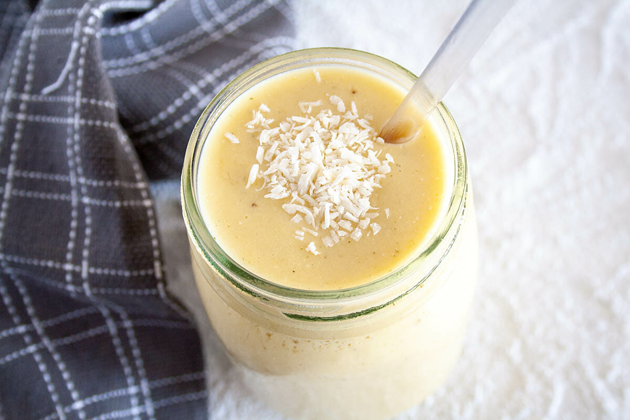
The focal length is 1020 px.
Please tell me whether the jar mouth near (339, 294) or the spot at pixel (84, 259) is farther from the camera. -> the spot at pixel (84, 259)
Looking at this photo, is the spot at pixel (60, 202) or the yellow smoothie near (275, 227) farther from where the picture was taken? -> the spot at pixel (60, 202)
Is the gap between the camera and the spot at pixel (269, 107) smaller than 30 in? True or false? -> true
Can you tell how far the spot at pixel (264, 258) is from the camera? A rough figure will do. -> 10 in
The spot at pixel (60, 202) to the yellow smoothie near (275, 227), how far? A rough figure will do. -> 4 in
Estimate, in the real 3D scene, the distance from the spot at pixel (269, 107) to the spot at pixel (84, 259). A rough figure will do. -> 4 in
